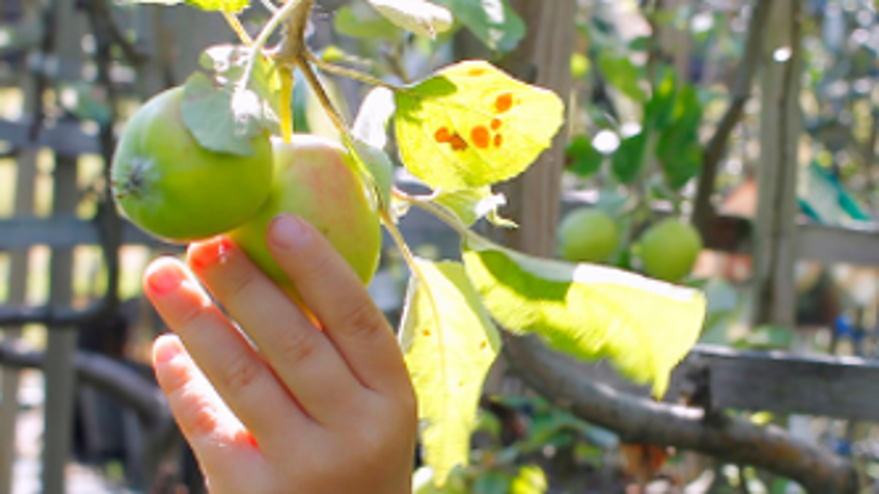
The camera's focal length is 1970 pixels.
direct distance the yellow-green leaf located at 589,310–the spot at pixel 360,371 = 9 cm
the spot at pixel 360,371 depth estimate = 63 cm
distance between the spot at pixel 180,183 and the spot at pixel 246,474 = 11 cm
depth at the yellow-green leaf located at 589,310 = 59 cm
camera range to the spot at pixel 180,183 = 55 cm
